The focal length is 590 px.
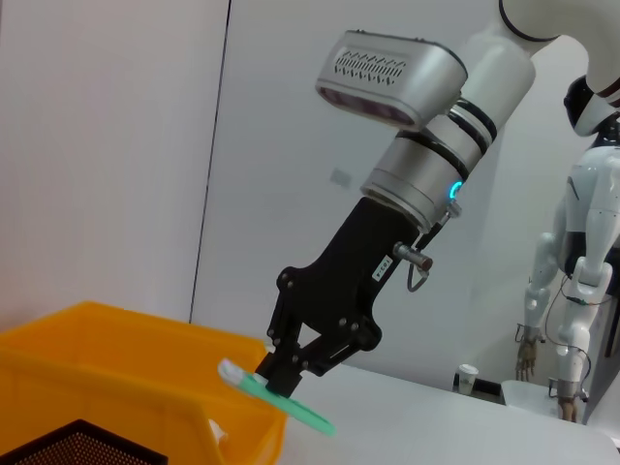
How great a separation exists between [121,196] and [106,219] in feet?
0.12

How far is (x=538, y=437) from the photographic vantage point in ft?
2.30

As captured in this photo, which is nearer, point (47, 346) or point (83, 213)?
point (47, 346)

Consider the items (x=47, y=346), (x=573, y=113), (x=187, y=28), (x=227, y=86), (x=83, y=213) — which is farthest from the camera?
(x=573, y=113)

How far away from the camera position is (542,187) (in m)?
2.58

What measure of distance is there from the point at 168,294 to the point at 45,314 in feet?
0.80

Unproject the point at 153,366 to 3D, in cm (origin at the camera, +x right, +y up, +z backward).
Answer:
(-13.8, -12.2, -54.7)

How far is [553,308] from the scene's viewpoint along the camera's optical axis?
219.3 cm

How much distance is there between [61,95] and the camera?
0.55 m

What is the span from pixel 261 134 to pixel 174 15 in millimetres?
202

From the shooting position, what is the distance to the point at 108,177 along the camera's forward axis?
2.102ft

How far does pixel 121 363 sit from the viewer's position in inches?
21.81

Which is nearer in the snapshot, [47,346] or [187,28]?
[47,346]

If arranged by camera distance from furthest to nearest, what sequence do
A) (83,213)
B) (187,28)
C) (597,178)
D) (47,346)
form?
(597,178)
(187,28)
(83,213)
(47,346)

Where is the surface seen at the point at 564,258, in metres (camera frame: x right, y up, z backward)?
(0.898, -0.080, -2.043)

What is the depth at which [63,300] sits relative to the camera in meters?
0.61

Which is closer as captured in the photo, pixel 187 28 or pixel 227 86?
pixel 187 28

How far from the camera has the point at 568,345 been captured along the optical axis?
1.80 metres

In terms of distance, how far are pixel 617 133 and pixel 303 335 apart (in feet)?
5.43

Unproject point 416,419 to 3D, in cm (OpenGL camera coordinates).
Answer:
(13.2, -21.7, -69.4)

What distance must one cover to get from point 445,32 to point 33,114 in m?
0.51

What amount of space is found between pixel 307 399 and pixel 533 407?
157.6 cm

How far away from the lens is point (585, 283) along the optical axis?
5.925 feet
